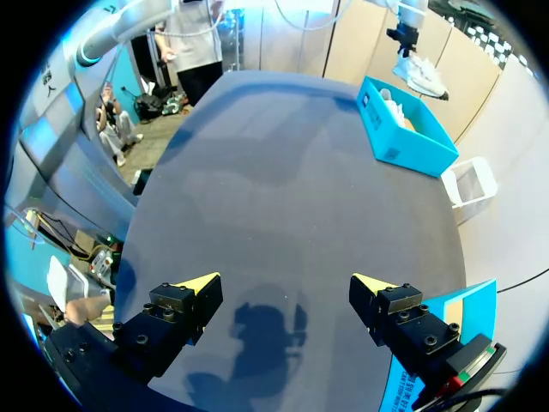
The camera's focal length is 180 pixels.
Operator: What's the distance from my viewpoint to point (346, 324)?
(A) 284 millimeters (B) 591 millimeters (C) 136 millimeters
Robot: (A) 284 millimeters
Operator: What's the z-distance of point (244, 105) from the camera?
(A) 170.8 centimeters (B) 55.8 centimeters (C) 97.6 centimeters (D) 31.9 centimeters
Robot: (B) 55.8 centimeters
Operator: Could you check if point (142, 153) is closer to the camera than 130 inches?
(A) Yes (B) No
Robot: (A) Yes
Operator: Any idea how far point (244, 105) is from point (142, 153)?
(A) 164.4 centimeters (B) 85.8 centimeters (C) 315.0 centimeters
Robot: (A) 164.4 centimeters
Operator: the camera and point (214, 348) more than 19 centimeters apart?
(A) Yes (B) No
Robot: (A) Yes
